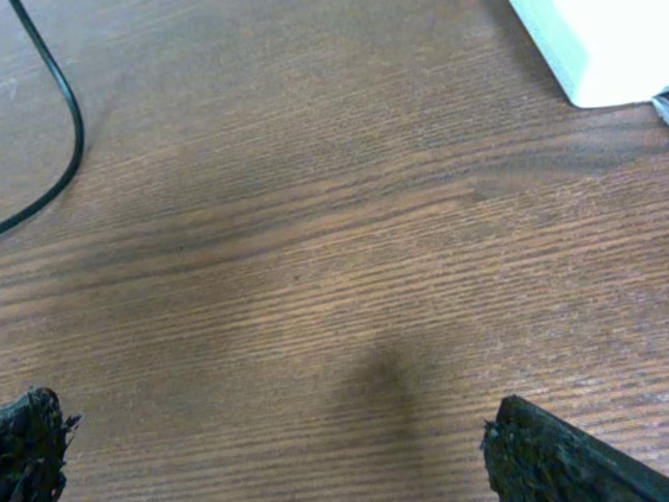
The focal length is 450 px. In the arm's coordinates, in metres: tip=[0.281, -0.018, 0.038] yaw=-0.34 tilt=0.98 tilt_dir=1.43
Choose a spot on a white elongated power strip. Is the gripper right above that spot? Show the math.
White elongated power strip: pixel (627, 49)
Spot straight below the gripper: (328, 444)
Offset right in the image ≈ 0.109 m
Offset up in the image ≈ 0.114 m
Image right, in the arm's axes = (cos(yaw), sin(yaw)) = (cos(-0.34), sin(-0.34)) = (0.943, -0.333)
Image up, in the arm's axes = (-sin(yaw), cos(yaw)) = (0.333, 0.943)
Move = offset right × image right + offset up × image up = 0.109 × (0.943, -0.333) + 0.114 × (0.333, 0.943) = (0.141, 0.071) m
Goal = tip + move = (0.281, -0.018) + (0.141, 0.071) = (0.422, 0.053) m
Length of the move = √(0.141² + 0.071²) = 0.158 m
Lined up (within 0.02 m)? 0.158 ≥ 0.02, so no
